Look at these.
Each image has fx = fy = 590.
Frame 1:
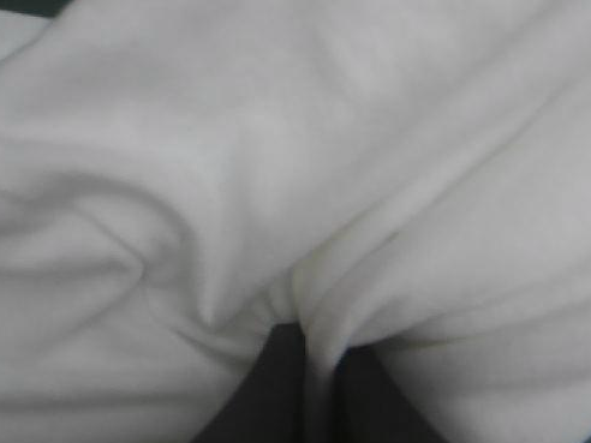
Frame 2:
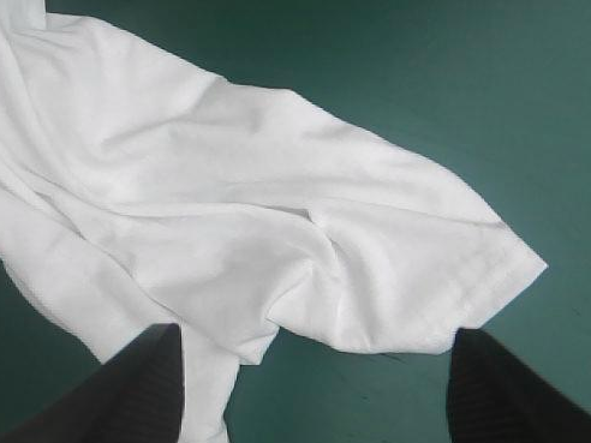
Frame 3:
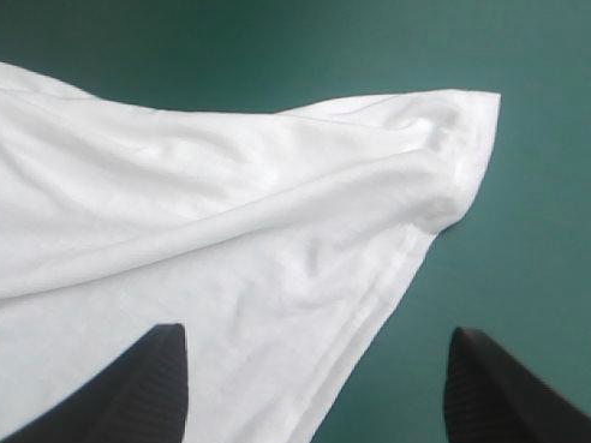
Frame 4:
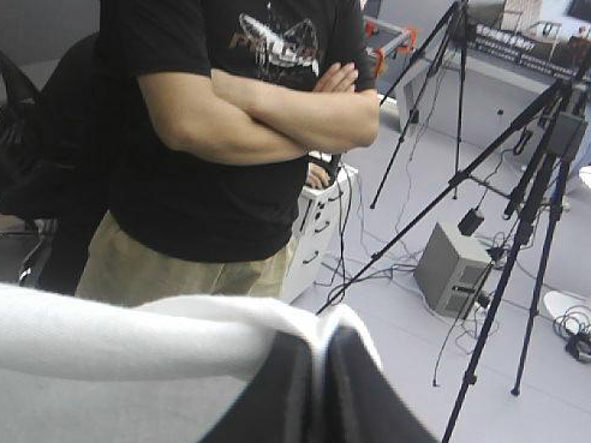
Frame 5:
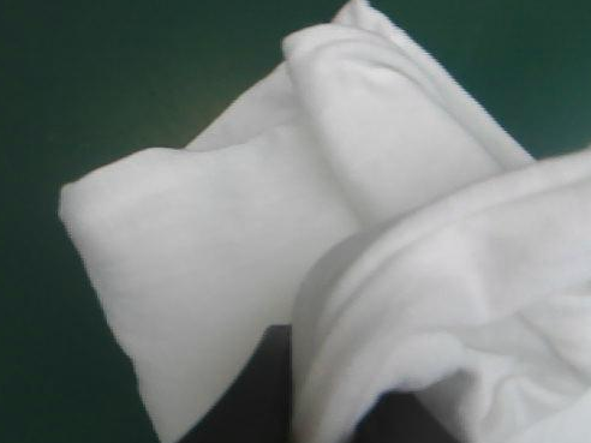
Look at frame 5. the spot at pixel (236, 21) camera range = 21.4 cm.
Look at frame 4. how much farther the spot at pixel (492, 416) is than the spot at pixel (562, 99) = 58.0 cm.
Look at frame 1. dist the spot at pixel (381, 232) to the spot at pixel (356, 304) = 1.5 cm.
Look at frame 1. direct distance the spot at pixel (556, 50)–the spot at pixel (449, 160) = 2.7 cm.
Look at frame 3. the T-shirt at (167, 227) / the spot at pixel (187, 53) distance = 11.9 cm.
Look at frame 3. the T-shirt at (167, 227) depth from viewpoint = 36.6 cm.
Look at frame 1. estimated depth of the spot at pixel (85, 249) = 11.9 cm.
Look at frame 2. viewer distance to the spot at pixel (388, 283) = 32.0 cm.
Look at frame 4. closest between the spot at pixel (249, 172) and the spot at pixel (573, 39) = The spot at pixel (249, 172).
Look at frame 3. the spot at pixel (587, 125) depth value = 37.5 cm.
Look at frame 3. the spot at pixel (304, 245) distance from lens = 35.6 cm.
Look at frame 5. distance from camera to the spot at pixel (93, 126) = 22.3 cm.
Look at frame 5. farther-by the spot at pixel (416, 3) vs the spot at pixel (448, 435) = 11.8 cm.
